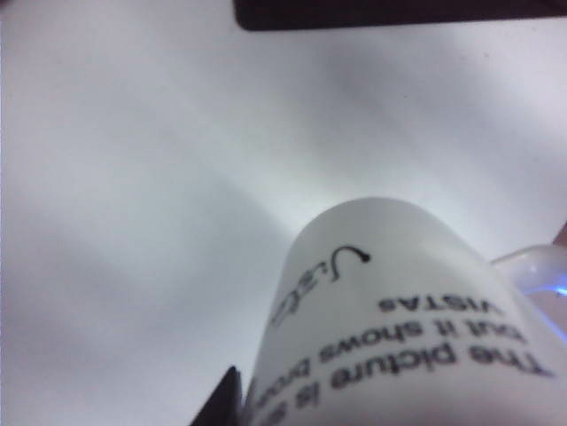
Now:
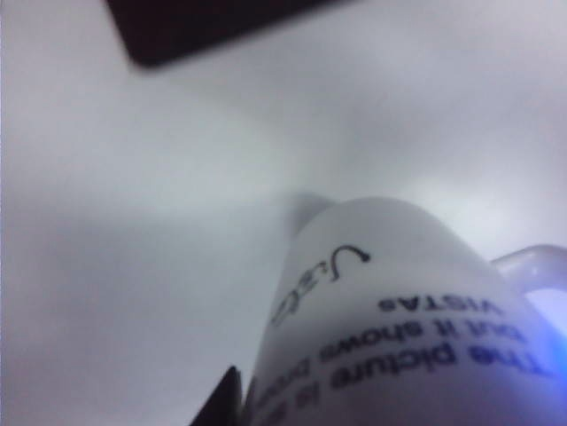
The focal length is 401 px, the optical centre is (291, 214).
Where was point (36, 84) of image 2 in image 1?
[163, 19]
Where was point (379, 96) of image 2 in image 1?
[398, 100]
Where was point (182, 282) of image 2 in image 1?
[229, 190]
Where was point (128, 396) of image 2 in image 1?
[162, 267]
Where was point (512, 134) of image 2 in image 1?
[481, 152]
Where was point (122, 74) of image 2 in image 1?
[226, 32]
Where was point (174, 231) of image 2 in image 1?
[233, 151]
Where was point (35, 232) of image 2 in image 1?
[129, 122]
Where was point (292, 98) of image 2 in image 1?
[340, 84]
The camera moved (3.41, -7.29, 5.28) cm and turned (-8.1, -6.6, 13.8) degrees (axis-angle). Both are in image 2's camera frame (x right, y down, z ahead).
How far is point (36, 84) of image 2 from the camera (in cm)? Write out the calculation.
Same point in image 1: (163, 19)
Lens distortion: small
Without the rotation = (163, 19) rotated by (8.1, 6.6, -13.8) degrees = (153, -14)
Disparity in x = 153 - 36 = 117 px
Pixels from centre = 153 - 291 = -138 px
Depth = (focal length * move right - pixels from centre * move ahead) / disparity = (401 * 3.41 - (-138) * 5.28) / 117 = (1367.41 - (-728.64)) / 117 = 2096.05 / 117 = 17.9 cm
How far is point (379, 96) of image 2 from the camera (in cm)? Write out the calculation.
Same point in image 1: (398, 100)
Lens distortion: small
Without the rotation = (398, 100) rotated by (8.1, 6.6, -13.8) degrees = (416, 0)
Disparity in y = 0 - 96 = -96 px
Pixels from centre = 0 - 214 = -214 px
Depth = (focal length * move down - pixels from centre * move ahead) / disparity = (401 * (-7.29) - (-214) * 5.28) / (-96) = (-2923.29 - (-1129.92)) / (-96) = -1793.37 / (-96) = 18.7 cm
